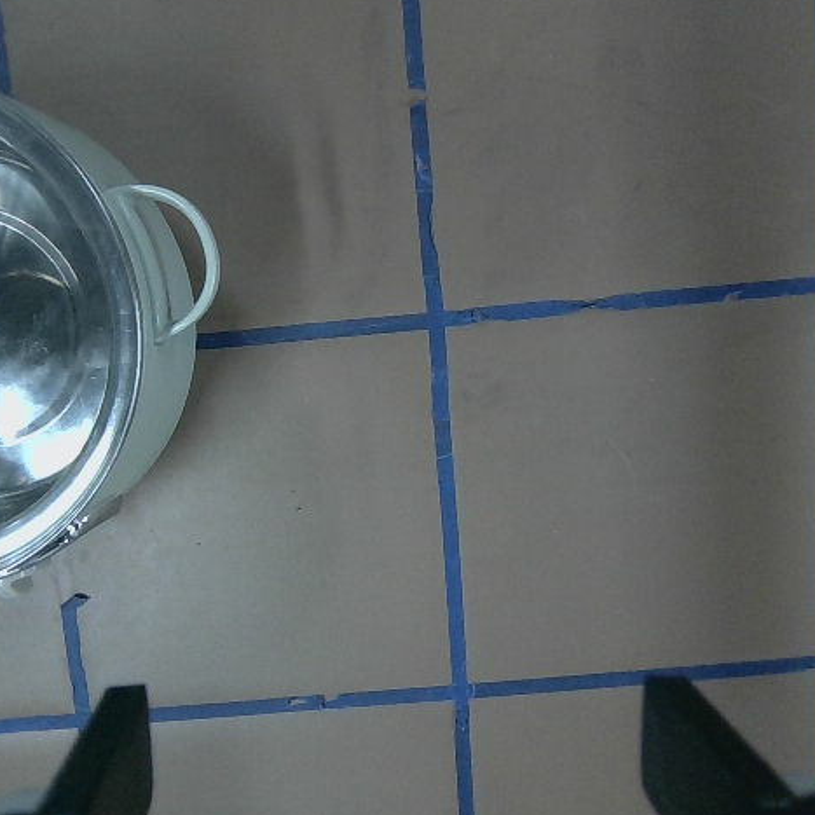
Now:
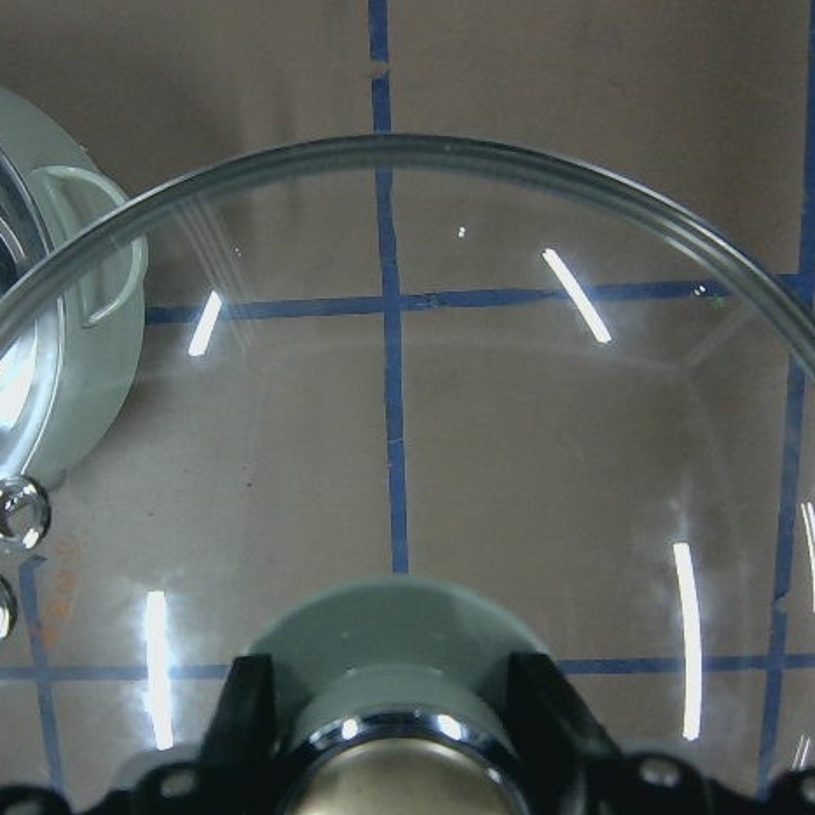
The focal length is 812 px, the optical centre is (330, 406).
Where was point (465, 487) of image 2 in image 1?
[515, 500]
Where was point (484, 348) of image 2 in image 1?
[528, 360]
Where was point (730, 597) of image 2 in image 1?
[780, 597]
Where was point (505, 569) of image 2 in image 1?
[558, 582]
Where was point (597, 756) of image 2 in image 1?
on the gripper
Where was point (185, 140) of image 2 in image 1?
[229, 169]
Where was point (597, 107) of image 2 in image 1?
[625, 126]
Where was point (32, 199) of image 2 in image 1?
[108, 215]
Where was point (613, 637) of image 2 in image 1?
[668, 645]
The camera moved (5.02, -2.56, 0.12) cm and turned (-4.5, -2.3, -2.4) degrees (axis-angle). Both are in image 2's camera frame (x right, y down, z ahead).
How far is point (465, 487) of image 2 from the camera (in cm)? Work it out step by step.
In image 1: (515, 500)
Lens distortion: small
Corrected for the turn = (515, 500) rotated by (4.5, 2.3, 2.4) degrees = (546, 445)
Disparity in x = 546 - 465 = 81 px
Pixels from centre = 546 - 330 = 216 px
Depth = (focal length · move right - pixels from centre · move ahead) / disparity = (812 · 5.02 - 216 · 0.12) / 81 = (4076.24 - 25.92) / 81 = 4050.32 / 81 = 50.0 cm
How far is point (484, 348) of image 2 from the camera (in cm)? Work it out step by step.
In image 1: (528, 360)
Lens distortion: small
Corrected for the turn = (528, 360) rotated by (4.5, 2.3, 2.4) degrees = (568, 304)
Disparity in x = 568 - 484 = 84 px
Pixels from centre = 568 - 330 = 238 px
Depth = (focal length · move right - pixels from centre · move ahead) / disparity = (812 · 5.02 - 238 · 0.12) / 84 = (4076.24 - 28.56) / 84 = 4047.68 / 84 = 48.2 cm
